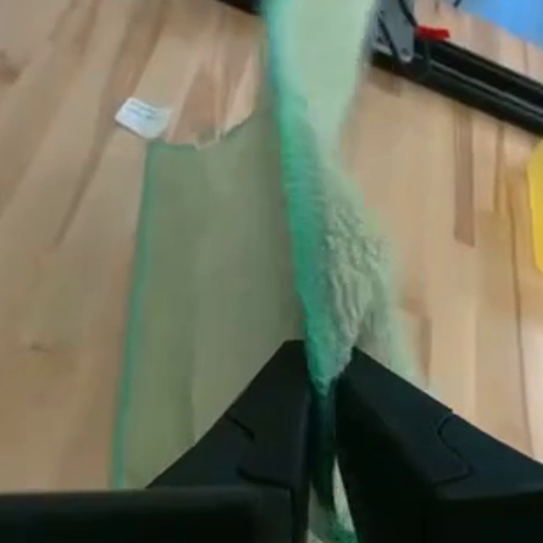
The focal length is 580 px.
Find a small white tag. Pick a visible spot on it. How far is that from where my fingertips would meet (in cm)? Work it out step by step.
Where the fingertips would meet: at (331, 367), depth ≈ 10.9 cm
Small white tag: at (141, 118), depth ≈ 49.7 cm
Ahead = object depth - fingertip depth = 49.7 - 10.9 = 38.8 cm
Right of the fingertips ≈ -12.7 cm
Down from the fingertips ≈ -14.9 cm
Total distance = √(ahead² + right² + down²) = √(38.8² + (-12.7)² + (-14.9)²) = 43.5 cm
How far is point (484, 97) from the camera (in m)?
0.654
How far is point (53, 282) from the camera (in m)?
0.403
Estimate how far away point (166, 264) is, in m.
0.433
